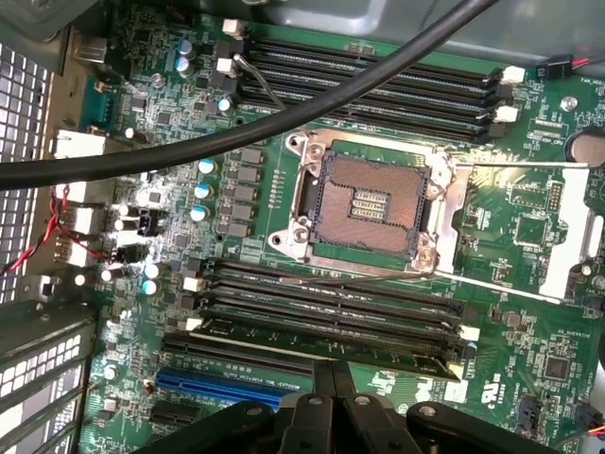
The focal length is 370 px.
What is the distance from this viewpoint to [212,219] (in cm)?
21.3

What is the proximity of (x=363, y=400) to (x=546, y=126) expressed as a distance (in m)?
0.19

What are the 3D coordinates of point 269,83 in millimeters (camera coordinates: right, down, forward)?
(-18, -81, 205)

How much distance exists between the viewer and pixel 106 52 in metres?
0.19

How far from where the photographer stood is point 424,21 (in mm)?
185

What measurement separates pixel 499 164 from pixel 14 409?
266mm

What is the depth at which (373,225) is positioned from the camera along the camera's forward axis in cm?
20.8

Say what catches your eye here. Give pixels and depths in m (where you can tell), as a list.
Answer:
- ram (388,354): 0.199 m
- thick black cable (246,131)

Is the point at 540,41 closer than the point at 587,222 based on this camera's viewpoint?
No

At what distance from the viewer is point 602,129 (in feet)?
0.67

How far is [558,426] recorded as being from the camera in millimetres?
209

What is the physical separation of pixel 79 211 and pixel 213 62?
110 mm

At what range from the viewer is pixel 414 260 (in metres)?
0.21

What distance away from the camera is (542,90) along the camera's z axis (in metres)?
0.20

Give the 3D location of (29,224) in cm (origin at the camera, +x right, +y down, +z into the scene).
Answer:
(-13.2, -0.3, 17.8)

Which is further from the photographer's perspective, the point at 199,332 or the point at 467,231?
the point at 467,231

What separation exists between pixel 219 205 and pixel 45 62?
0.10 metres

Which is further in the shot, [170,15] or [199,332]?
[170,15]
